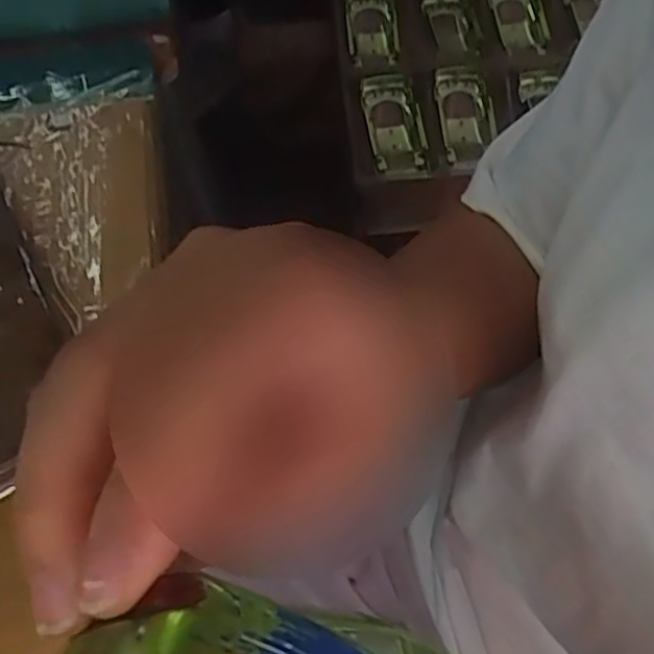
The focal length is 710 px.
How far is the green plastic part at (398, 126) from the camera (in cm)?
71.1
